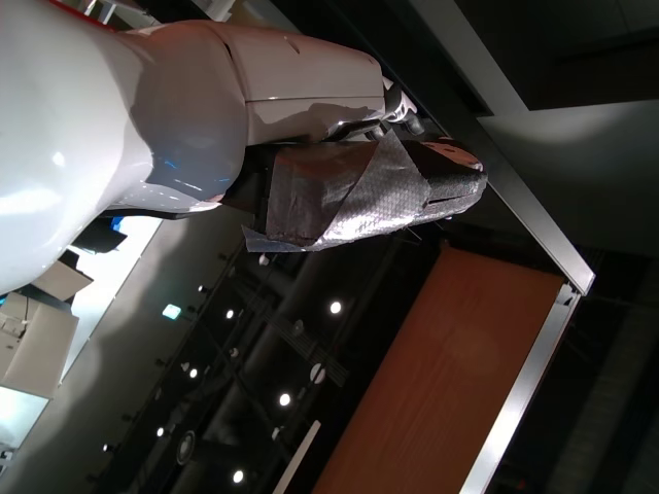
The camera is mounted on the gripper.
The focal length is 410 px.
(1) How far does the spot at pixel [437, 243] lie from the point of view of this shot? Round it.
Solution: ~31 inches
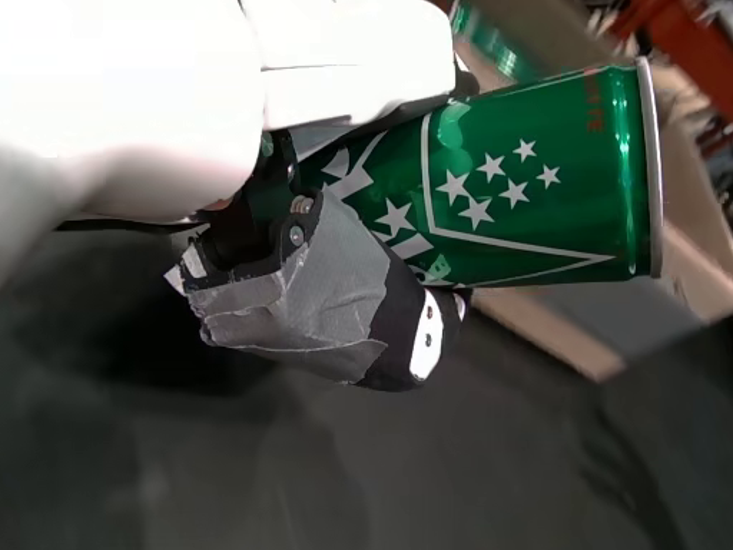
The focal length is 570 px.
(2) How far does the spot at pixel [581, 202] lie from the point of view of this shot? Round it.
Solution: ~5 inches
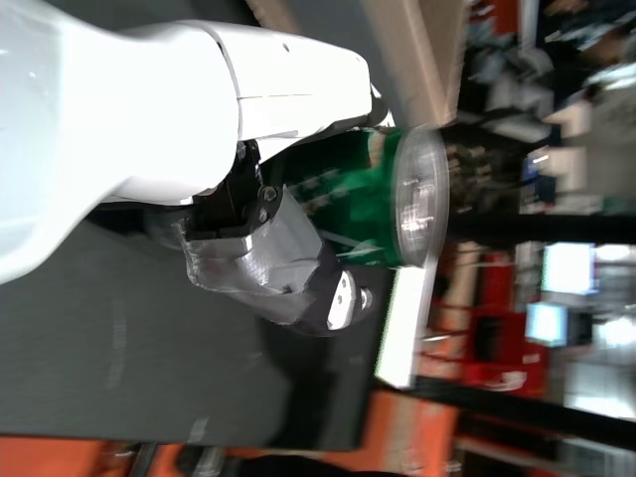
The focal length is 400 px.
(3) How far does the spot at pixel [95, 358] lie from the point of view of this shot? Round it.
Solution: ~7 inches
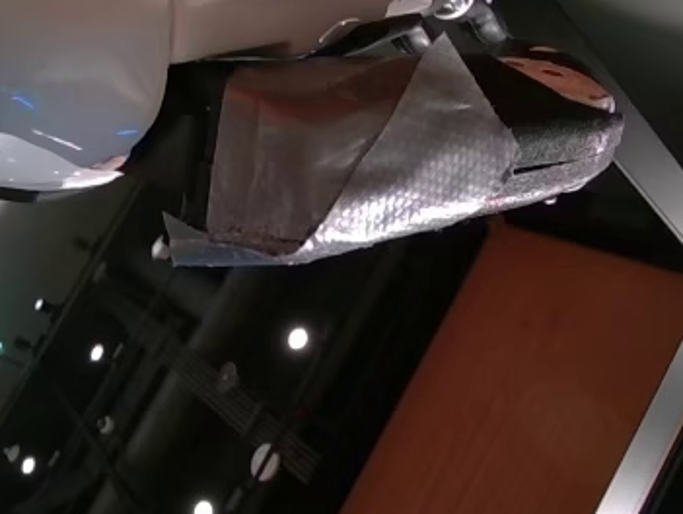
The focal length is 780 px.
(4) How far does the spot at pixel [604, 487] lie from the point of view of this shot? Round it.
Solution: ~23 inches
